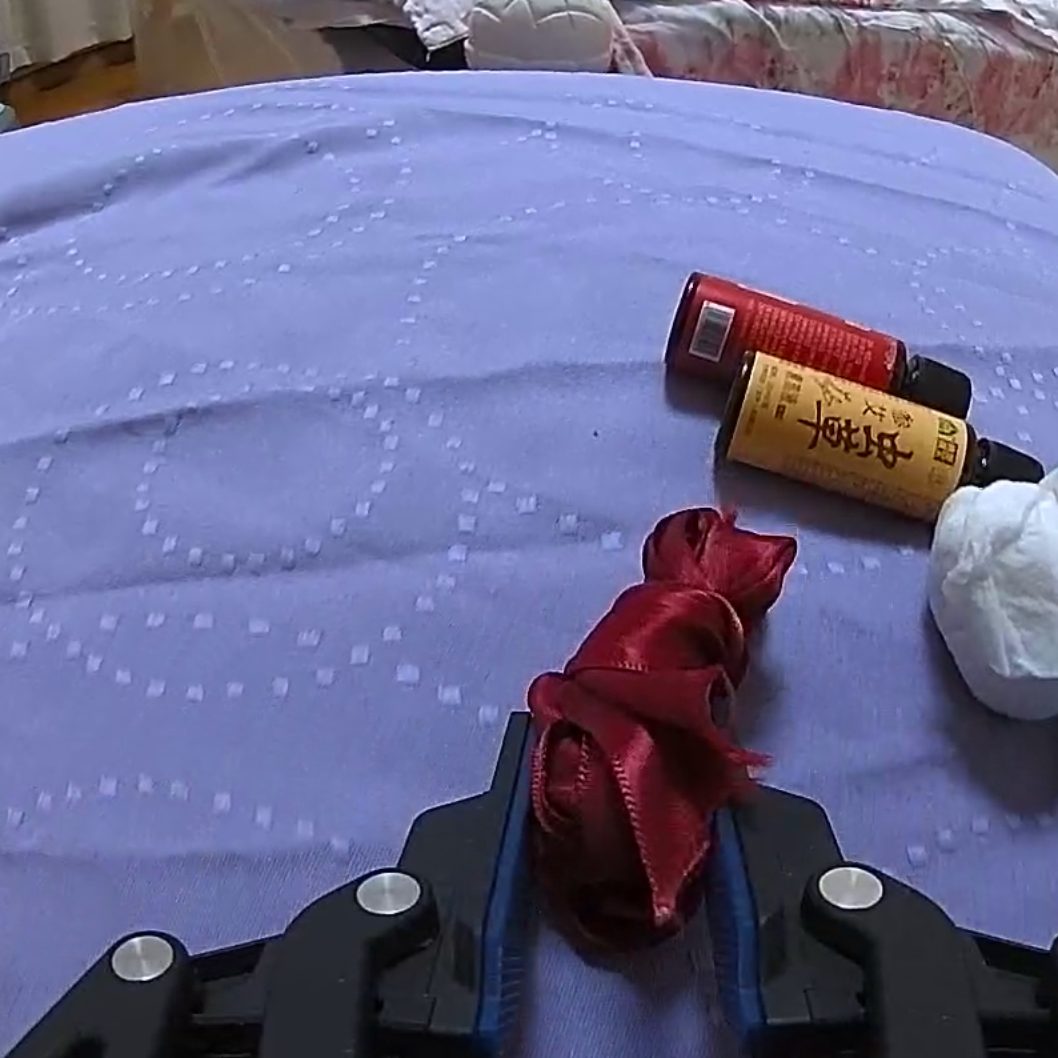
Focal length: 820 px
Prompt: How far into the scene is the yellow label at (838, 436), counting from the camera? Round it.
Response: roughly 16 centimeters

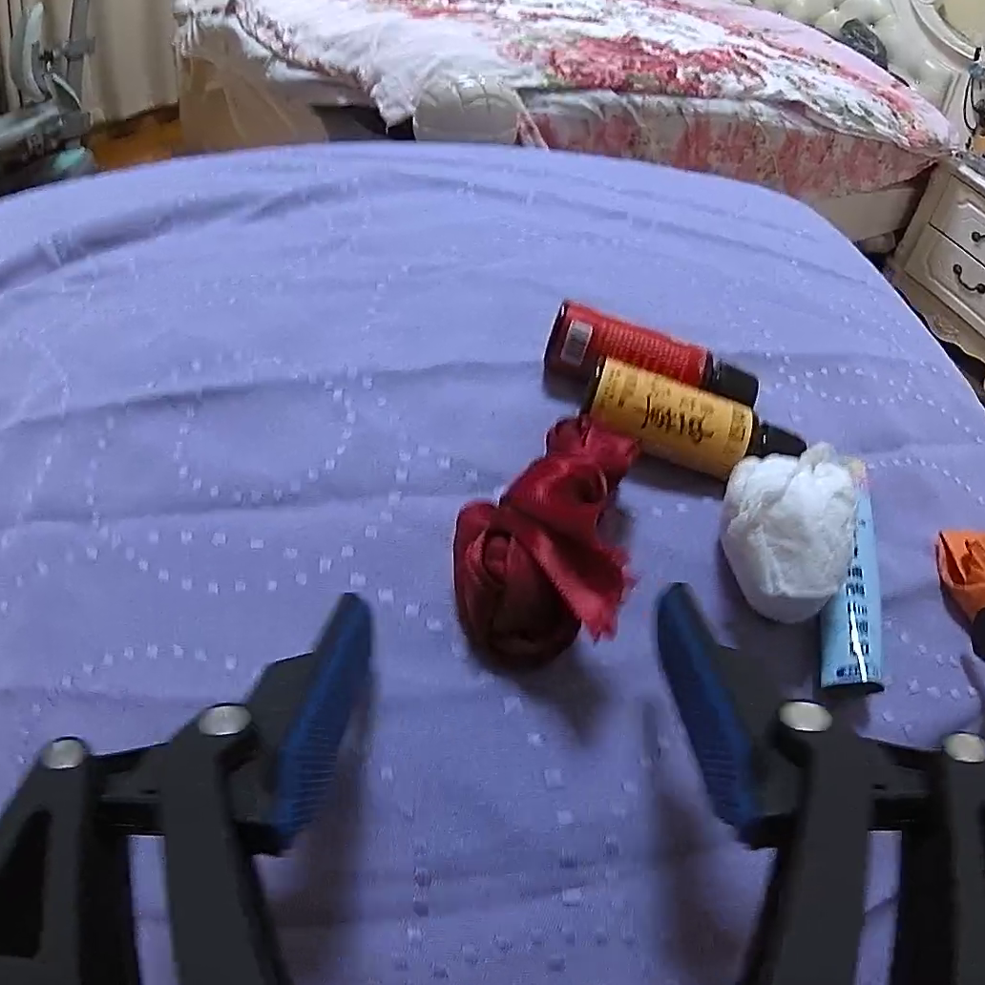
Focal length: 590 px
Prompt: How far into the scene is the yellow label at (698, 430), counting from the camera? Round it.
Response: roughly 16 centimeters

